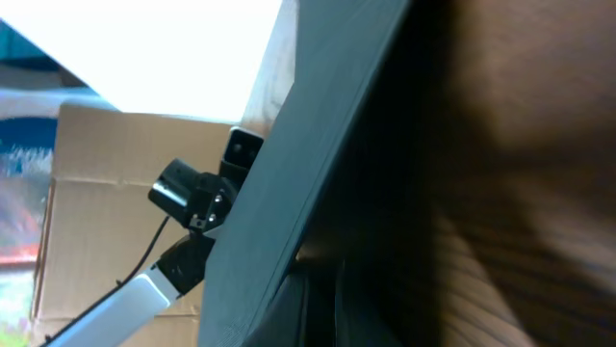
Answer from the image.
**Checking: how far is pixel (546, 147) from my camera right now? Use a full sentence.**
The camera is separated from pixel (546, 147) by 69 mm.

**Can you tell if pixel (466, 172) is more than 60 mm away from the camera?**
yes

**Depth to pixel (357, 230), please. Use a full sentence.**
Looking through the camera, pixel (357, 230) is about 163 mm away.

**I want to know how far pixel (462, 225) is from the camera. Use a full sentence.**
The z-distance from the camera to pixel (462, 225) is 94 mm.

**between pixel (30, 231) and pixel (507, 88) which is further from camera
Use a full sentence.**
Comparing how far pixel (30, 231) and pixel (507, 88) are from the camera, the farther is pixel (30, 231).

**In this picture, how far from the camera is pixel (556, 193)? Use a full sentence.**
Pixel (556, 193) is at a depth of 67 mm.

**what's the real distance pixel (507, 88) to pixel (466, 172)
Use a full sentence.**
The straight-line distance between pixel (507, 88) and pixel (466, 172) is 26 mm.

